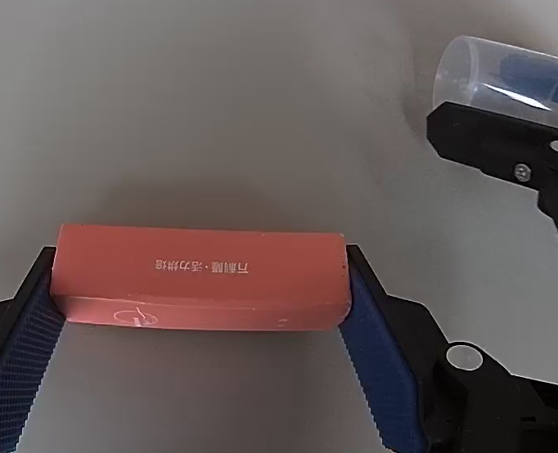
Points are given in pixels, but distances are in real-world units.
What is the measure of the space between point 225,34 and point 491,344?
0.477ft

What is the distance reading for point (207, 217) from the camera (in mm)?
144

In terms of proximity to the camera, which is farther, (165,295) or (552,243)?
(552,243)

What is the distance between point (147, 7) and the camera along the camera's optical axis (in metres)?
0.178

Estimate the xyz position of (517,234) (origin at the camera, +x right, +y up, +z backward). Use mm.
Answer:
(89, -6, -174)

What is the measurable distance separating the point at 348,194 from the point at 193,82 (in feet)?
0.211

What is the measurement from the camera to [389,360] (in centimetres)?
8.8

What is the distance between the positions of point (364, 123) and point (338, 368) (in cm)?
8.8

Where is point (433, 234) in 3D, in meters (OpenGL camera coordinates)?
(0.051, -0.004, -0.163)

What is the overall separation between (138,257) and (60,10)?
11.8 cm

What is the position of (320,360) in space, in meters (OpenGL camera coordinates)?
(0.012, -0.036, -0.134)

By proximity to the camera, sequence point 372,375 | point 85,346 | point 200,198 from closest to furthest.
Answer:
point 372,375 < point 85,346 < point 200,198

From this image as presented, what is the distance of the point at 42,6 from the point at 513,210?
0.644 feet

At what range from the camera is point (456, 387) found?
77 millimetres

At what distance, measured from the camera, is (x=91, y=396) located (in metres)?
0.113

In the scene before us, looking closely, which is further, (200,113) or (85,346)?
(200,113)

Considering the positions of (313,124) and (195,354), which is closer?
(195,354)

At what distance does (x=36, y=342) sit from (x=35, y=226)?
47mm

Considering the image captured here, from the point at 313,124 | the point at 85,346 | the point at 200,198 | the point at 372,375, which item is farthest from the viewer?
the point at 313,124

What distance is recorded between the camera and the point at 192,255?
0.109 m

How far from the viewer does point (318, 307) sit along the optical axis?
10.9 cm

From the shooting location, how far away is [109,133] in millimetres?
147

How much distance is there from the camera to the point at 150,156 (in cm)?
14.8
